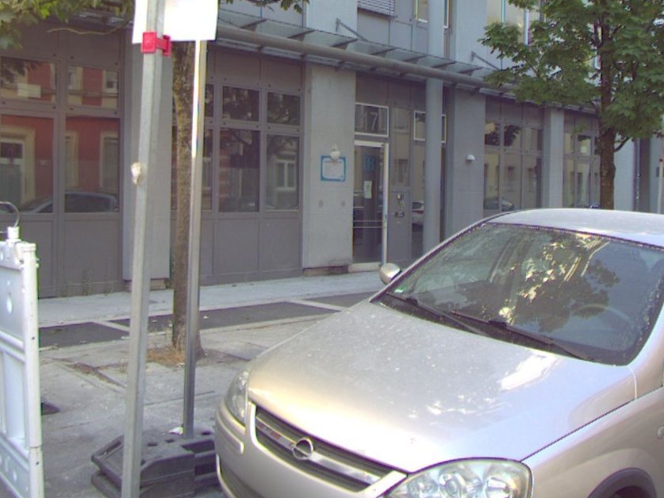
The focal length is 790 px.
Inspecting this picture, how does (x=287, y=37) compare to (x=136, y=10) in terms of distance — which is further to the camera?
(x=287, y=37)

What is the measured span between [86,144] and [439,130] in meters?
8.70

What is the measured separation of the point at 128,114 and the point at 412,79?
6.33 metres

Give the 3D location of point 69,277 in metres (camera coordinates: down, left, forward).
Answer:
(0.35, 3.41, 10.06)

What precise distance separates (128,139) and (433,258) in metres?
7.32

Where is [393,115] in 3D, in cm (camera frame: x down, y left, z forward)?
(-288, -136, 1759)

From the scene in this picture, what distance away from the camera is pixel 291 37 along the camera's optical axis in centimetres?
1087

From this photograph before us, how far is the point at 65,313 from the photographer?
338 inches

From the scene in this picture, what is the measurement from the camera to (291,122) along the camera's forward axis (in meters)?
12.7

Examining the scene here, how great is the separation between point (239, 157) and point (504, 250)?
1087 cm

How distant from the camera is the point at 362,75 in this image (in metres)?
13.9

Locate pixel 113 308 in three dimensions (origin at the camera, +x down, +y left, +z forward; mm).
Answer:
(667, 2565, 9108)

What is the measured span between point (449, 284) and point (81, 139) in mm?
16198

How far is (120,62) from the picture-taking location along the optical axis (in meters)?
10.4

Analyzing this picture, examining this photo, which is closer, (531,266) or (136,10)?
(531,266)

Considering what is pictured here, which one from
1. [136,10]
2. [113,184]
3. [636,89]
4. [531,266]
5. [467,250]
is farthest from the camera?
[113,184]

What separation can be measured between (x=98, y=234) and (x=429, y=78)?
6800mm

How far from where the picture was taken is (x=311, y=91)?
12842 mm

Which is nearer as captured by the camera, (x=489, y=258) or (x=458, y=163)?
(x=489, y=258)

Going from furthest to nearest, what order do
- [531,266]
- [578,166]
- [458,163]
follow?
[578,166] > [458,163] > [531,266]

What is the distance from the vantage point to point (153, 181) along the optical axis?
90.6 inches

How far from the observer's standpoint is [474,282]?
3717mm

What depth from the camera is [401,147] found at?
17.8m
